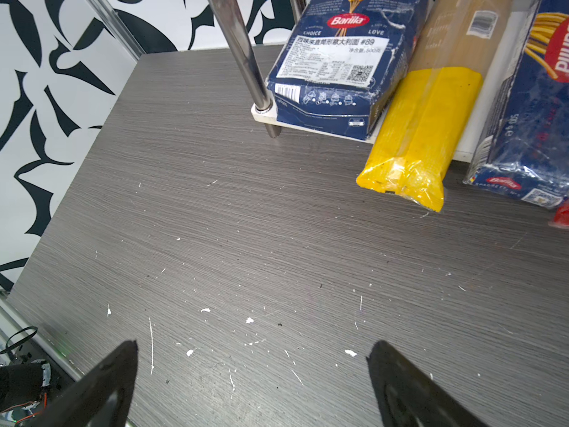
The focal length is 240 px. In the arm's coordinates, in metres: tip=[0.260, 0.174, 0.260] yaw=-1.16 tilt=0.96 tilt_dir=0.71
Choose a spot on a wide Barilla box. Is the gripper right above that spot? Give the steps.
Wide Barilla box: at (331, 66)
Spot straight below the gripper: (328, 339)
Offset right in the picture ≈ 0.057 m
Offset up in the picture ≈ 0.278 m
Picture right, in the arm's axes = (cos(yaw), sin(yaw)) = (cos(-1.16), sin(-1.16)) = (0.399, -0.917)
Picture up, in the arm's axes = (-sin(yaw), cos(yaw)) = (0.917, 0.399)
Move = offset right × picture right + offset up × picture up = 0.057 × (0.399, -0.917) + 0.278 × (0.917, 0.399) = (0.278, 0.059) m
Goal = tip + move = (0.260, 0.174) + (0.278, 0.059) = (0.538, 0.233) m
Length of the move = √(0.278² + 0.059²) = 0.284 m
Lined up (within 0.02 m)? 0.284 ≥ 0.02, so no
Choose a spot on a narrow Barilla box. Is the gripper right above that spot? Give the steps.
Narrow Barilla box: at (539, 103)
Spot straight below the gripper: (328, 339)
Offset right in the picture ≈ 0.221 m
Offset up in the picture ≈ 0.182 m
Picture right, in the arm's axes = (cos(yaw), sin(yaw)) = (cos(-1.16), sin(-1.16)) = (0.399, -0.917)
Picture up, in the arm's axes = (-sin(yaw), cos(yaw)) = (0.917, 0.399)
Move = offset right × picture right + offset up × picture up = 0.221 × (0.399, -0.917) + 0.182 × (0.917, 0.399) = (0.255, -0.130) m
Goal = tip + move = (0.260, 0.174) + (0.255, -0.130) = (0.515, 0.044) m
Length of the move = √(0.255² + (-0.130)²) = 0.286 m
Lined up (within 0.02 m)? 0.286 ≥ 0.02, so no
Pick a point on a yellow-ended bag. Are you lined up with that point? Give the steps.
Yellow-ended bag: at (416, 132)
Spot straight below the gripper: (328, 339)
Offset right in the picture ≈ 0.129 m
Offset up in the picture ≈ 0.189 m
Picture right, in the arm's axes = (cos(yaw), sin(yaw)) = (cos(-1.16), sin(-1.16)) = (0.399, -0.917)
Picture up, in the arm's axes = (-sin(yaw), cos(yaw)) = (0.917, 0.399)
Move = offset right × picture right + offset up × picture up = 0.129 × (0.399, -0.917) + 0.189 × (0.917, 0.399) = (0.225, -0.043) m
Goal = tip + move = (0.260, 0.174) + (0.225, -0.043) = (0.485, 0.131) m
Length of the move = √(0.225² + (-0.043)²) = 0.229 m
Lined up (within 0.02 m)? 0.229 ≥ 0.02, so no
